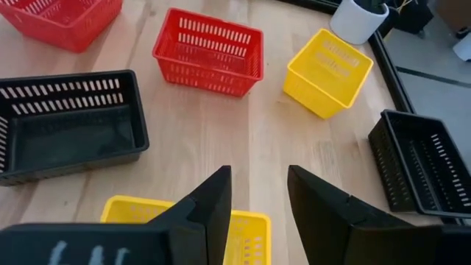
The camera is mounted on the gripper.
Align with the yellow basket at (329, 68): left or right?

right

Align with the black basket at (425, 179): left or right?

right

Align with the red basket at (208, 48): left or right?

left

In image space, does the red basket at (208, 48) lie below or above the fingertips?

above

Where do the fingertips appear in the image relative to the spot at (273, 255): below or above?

above

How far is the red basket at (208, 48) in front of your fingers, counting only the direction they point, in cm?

33 cm

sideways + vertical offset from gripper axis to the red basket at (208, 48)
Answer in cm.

6 cm left, then 5 cm up

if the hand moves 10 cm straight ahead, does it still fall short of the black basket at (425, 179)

yes

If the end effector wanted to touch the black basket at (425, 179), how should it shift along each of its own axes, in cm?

29 cm right, then 14 cm down, then 23 cm forward

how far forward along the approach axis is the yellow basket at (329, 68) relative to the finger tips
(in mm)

377 mm

